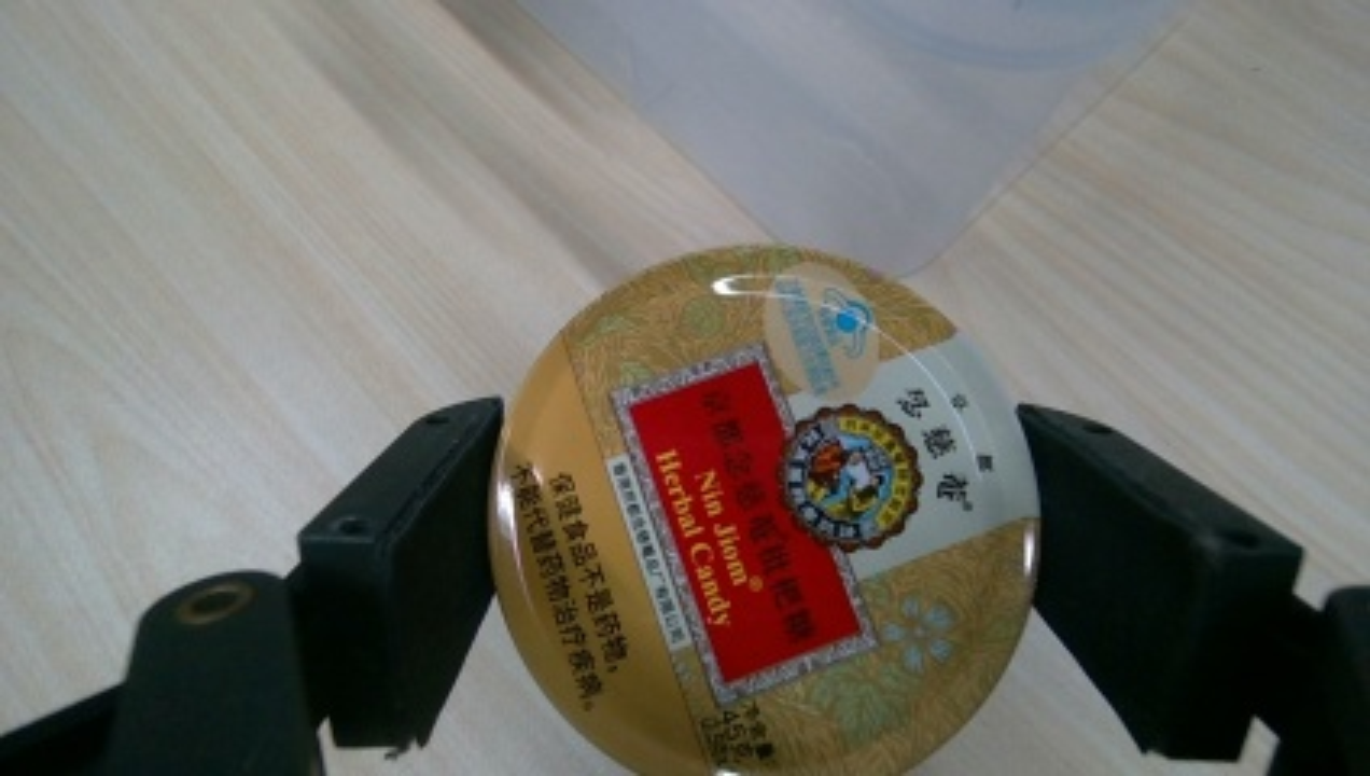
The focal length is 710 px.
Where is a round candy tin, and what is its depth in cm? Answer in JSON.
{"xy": [764, 531], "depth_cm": 7.4}
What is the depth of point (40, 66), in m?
0.21
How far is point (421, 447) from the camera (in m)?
0.08
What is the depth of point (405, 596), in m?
0.06
